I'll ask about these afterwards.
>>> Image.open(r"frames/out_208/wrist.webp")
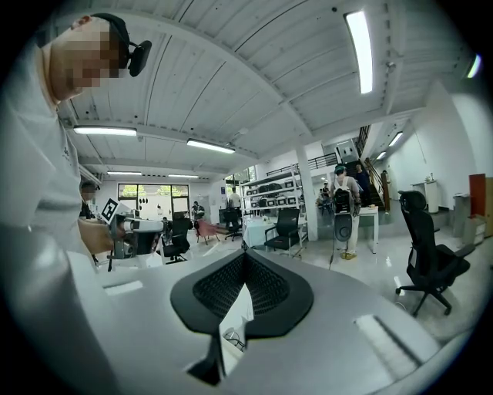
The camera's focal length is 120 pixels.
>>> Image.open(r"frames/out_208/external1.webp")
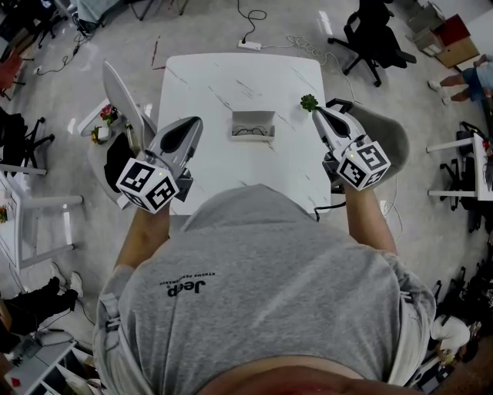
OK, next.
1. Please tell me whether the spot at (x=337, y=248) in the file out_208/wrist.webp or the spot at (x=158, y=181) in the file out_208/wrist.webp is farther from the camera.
the spot at (x=158, y=181) in the file out_208/wrist.webp
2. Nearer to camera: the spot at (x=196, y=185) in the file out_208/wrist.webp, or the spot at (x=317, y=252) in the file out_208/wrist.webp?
the spot at (x=317, y=252) in the file out_208/wrist.webp
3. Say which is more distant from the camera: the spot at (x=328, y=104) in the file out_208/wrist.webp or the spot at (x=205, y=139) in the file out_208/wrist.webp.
the spot at (x=205, y=139) in the file out_208/wrist.webp
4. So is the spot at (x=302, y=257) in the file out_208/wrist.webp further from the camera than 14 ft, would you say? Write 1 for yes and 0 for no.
0
